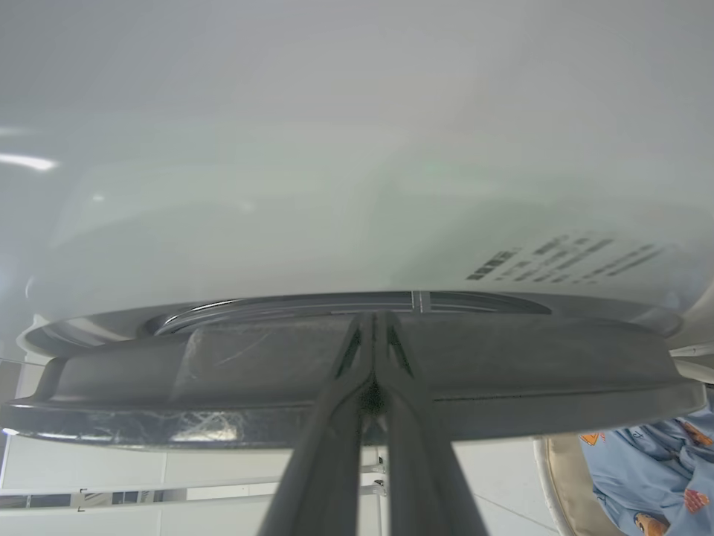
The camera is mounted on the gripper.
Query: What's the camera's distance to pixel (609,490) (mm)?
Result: 385
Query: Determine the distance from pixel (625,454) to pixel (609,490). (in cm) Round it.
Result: 6
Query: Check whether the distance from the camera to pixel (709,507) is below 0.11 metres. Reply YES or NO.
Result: NO.
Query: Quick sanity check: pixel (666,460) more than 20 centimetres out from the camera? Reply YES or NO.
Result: YES.
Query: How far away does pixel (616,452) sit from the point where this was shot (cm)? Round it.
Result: 37
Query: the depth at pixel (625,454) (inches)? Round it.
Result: 14
